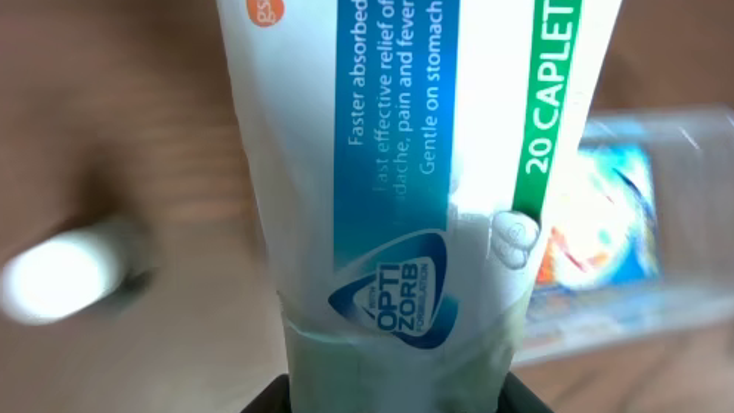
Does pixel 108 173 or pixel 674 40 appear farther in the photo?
pixel 674 40

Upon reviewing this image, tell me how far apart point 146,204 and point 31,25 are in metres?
0.119

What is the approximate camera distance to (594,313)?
0.388 m

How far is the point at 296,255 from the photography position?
0.219 ft

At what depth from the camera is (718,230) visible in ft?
1.410

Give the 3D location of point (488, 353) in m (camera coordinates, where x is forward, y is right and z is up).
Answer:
(0.068, 0.018, -0.021)

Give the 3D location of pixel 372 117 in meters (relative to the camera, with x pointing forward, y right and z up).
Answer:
(0.060, 0.001, 0.011)

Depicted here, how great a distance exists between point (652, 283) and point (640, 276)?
0.050 meters

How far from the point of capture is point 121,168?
29.6 cm

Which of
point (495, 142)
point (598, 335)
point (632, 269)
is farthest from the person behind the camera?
point (598, 335)

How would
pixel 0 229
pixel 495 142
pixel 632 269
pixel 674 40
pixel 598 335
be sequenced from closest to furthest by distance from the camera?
pixel 495 142 → pixel 0 229 → pixel 632 269 → pixel 598 335 → pixel 674 40

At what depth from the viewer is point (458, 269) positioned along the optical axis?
0.064 meters

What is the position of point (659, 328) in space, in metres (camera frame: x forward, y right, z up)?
(0.407, 0.258, -0.107)

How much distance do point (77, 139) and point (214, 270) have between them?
111mm

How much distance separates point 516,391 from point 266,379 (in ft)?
0.892

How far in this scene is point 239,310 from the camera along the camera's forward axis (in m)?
0.311

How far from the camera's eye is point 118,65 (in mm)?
298

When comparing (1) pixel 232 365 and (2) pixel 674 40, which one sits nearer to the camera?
(1) pixel 232 365

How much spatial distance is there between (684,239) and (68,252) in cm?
46.1

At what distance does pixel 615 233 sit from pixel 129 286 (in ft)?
1.120

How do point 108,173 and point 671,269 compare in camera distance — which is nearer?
point 108,173

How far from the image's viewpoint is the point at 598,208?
0.354 meters

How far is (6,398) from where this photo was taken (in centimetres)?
27.4
